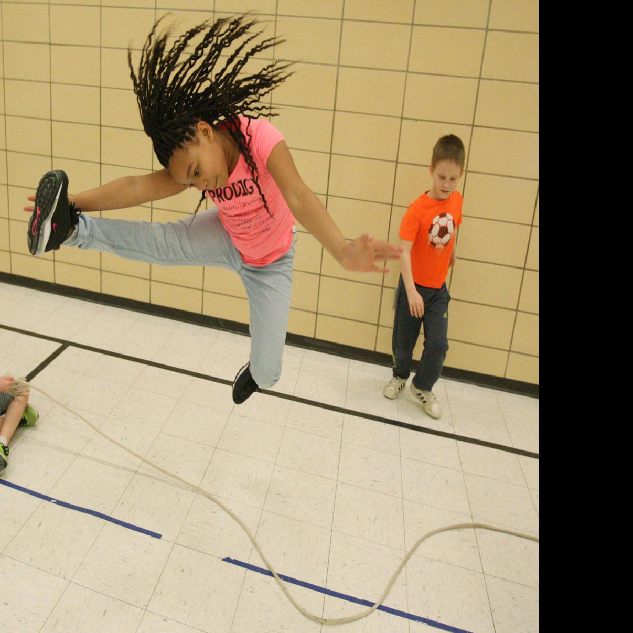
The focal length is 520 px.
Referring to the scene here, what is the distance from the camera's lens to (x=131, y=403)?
2.56 metres

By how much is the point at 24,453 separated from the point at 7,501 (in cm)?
27

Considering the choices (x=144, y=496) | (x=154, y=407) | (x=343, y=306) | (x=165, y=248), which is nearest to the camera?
(x=165, y=248)

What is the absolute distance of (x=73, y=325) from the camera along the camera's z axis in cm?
326

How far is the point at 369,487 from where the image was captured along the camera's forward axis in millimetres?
2182

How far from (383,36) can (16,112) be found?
93.9 inches

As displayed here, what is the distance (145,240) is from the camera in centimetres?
167

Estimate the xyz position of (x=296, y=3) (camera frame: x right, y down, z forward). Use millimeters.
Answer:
(-107, -1634, 2741)

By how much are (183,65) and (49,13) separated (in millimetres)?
2511

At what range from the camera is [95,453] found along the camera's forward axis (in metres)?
2.21

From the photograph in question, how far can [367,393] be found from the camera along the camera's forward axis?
2.91m

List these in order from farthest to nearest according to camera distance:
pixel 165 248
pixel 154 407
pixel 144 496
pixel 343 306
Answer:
pixel 343 306, pixel 154 407, pixel 144 496, pixel 165 248

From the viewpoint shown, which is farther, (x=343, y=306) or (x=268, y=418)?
(x=343, y=306)

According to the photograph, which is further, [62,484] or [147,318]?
[147,318]

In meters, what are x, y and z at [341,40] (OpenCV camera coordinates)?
(0.13, -1.44, 2.72)

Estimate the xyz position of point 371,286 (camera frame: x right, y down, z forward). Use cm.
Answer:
(32, -18, 310)

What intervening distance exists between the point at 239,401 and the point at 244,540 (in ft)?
1.66

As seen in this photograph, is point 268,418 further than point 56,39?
No

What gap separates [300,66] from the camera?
281 cm

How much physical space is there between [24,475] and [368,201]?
6.93 feet

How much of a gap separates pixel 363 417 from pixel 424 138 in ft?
4.92

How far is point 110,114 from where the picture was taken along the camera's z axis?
3.18 meters

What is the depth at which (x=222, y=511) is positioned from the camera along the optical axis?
6.53ft
